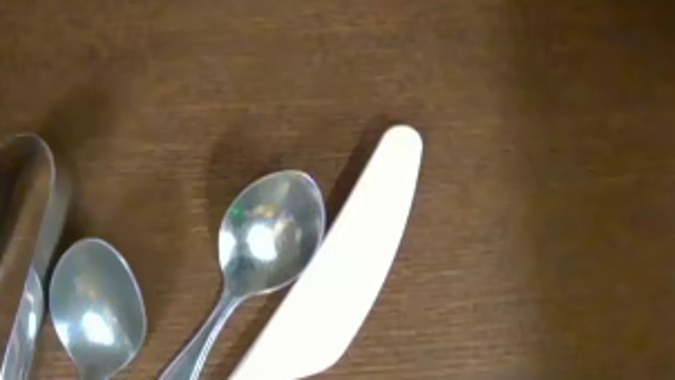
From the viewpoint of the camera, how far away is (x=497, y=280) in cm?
21.2

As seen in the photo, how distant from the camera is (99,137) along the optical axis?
0.698 feet

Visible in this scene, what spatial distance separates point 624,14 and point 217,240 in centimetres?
13.8

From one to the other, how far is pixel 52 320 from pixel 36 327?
17mm

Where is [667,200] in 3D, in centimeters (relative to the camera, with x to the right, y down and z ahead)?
(9.6, 0.3, 21.6)

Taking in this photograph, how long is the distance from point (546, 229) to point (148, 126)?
0.121 meters

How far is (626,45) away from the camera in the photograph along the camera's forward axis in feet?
0.720

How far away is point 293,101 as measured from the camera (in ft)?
0.706

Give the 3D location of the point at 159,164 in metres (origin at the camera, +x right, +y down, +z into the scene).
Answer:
(-0.053, -0.008, 0.213)

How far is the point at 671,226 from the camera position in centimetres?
21.5

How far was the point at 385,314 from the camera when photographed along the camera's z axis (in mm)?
210

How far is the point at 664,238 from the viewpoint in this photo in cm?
21.5

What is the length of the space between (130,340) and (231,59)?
3.41 inches

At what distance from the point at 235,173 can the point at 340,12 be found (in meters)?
0.057

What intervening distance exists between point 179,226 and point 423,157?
74 mm

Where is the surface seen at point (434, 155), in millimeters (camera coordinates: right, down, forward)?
(28, -10, 215)

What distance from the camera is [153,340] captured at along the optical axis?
0.208 meters

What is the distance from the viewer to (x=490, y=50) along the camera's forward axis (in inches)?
8.59
